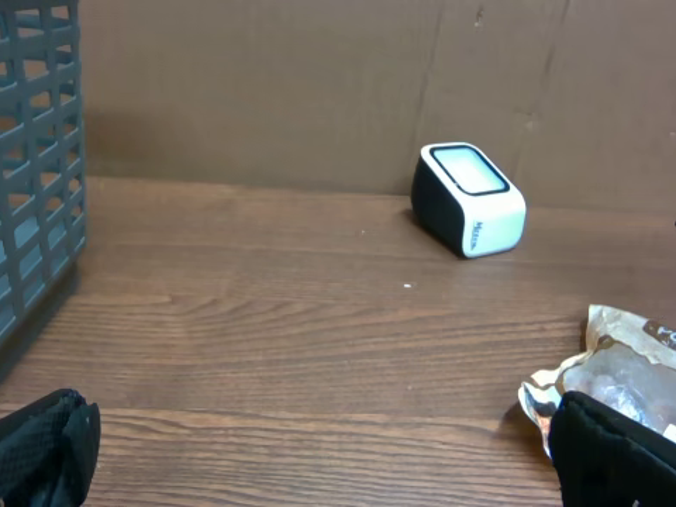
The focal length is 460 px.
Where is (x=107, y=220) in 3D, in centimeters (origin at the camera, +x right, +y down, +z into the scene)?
(-25.5, -3.7, 49.1)

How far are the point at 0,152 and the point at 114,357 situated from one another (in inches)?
6.19

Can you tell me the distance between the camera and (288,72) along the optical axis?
550 millimetres

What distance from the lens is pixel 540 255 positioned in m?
0.531

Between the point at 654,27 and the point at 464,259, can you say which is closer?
the point at 464,259

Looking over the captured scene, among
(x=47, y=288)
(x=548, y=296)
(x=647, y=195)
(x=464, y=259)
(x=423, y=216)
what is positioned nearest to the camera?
(x=47, y=288)

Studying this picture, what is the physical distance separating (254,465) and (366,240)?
0.980 feet

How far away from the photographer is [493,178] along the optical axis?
0.522 m

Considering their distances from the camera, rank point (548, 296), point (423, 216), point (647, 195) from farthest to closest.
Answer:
1. point (647, 195)
2. point (423, 216)
3. point (548, 296)

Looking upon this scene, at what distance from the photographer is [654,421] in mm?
285

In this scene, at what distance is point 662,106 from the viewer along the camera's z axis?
0.601m

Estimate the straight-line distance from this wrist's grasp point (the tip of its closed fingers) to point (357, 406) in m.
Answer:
0.228

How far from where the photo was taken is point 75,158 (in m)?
0.339

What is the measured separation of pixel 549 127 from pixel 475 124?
3.84 inches

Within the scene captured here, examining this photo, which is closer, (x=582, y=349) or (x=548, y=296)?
(x=582, y=349)

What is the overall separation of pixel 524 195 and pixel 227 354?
48.8 centimetres

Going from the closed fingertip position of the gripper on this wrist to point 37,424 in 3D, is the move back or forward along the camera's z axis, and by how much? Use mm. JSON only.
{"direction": "back", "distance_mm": 20}

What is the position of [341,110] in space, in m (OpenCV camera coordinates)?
(0.004, -0.179, 0.576)

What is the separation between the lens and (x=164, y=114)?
56.3cm

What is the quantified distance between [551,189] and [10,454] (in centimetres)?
68.6

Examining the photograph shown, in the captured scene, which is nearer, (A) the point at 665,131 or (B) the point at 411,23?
(B) the point at 411,23

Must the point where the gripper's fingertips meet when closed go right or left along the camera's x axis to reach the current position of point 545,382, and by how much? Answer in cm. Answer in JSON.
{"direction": "right", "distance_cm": 14.9}

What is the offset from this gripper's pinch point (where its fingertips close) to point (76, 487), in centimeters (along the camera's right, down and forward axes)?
(-4.5, 1.2, -0.8)

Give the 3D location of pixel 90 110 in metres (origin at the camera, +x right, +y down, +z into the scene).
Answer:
(-0.311, -0.180, 0.554)

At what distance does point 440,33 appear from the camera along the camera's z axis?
539 millimetres

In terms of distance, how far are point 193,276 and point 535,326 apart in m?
0.311

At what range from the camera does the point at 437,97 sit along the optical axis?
22.67 inches
